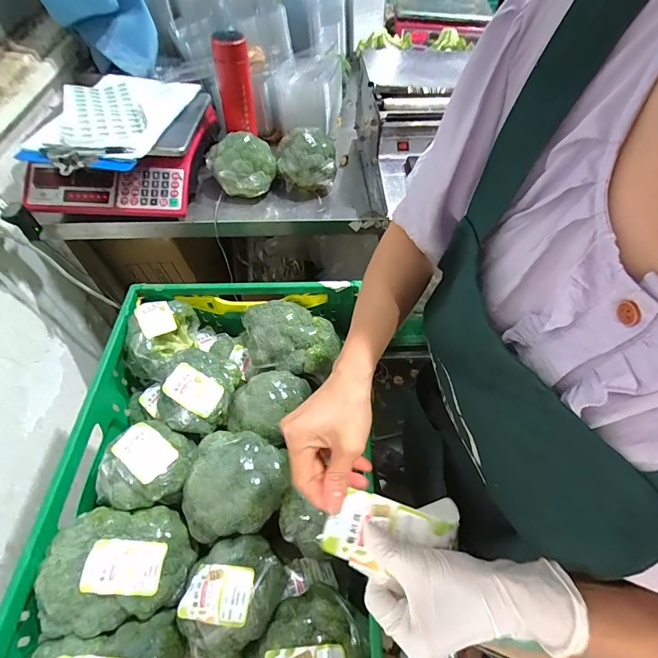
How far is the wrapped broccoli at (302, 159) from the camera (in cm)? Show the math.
Opposite edges: (307, 127), (307, 191)
Physical size ~ 12.7 cm
Size in pixels = 191 - 127 = 64 px
Focal length ~ 370 px
Distance from the camera = focal length * physical size / size in pixels = 370 * 12.7 / 64 = 73.4 cm
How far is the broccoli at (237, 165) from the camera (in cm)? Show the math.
Opposite edges: (206, 165), (277, 166)
Physical size ~ 13.7 cm
Size in pixels = sqrt((277 - 206)**2 + (166 - 165)**2) = 71 px
Distance from the camera = focal length * physical size / size in pixels = 370 * 13.7 / 71 = 71.4 cm
